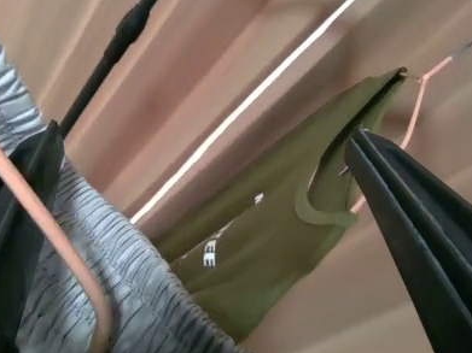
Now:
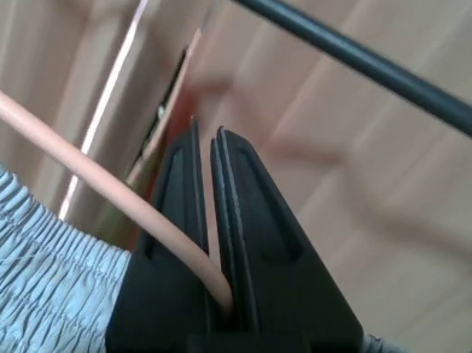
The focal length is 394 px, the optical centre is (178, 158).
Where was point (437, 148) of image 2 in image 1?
out of view
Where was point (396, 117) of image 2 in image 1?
out of view
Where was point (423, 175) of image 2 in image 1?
out of view
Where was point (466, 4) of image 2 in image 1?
out of view
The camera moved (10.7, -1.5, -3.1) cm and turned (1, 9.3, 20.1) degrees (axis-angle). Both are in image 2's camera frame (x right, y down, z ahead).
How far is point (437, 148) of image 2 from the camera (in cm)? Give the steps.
Match in image 1: out of view, so can't triangulate
Estimated depth ≈ 48.1 cm
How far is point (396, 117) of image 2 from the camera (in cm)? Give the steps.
Match in image 1: out of view, so can't triangulate
Estimated depth ≈ 48.1 cm
